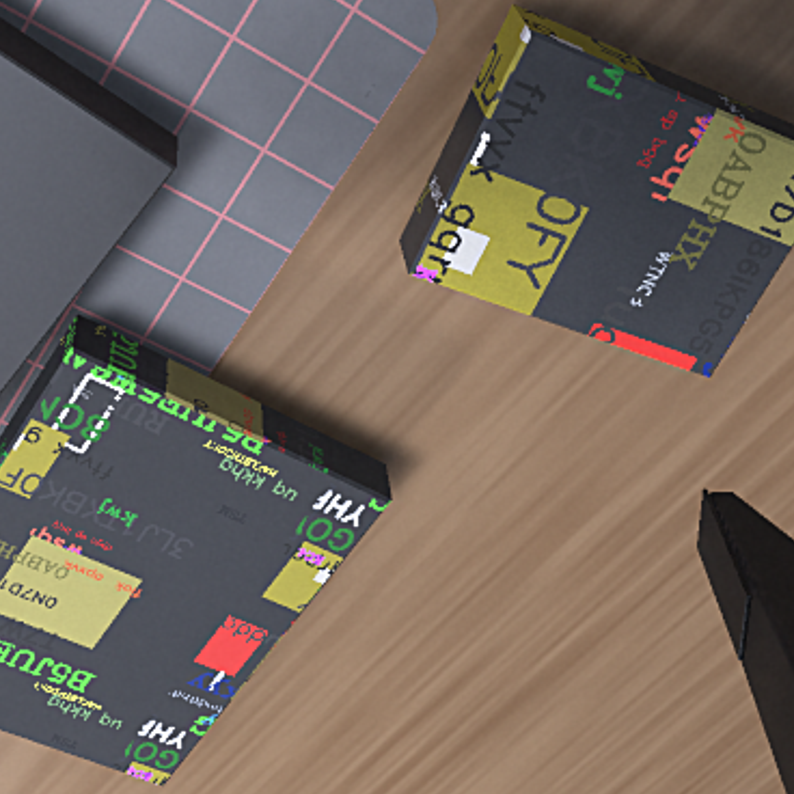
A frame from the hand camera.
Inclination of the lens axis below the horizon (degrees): 56 deg
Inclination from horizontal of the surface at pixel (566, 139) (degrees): 0 deg
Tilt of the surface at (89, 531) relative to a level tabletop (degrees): 0 deg
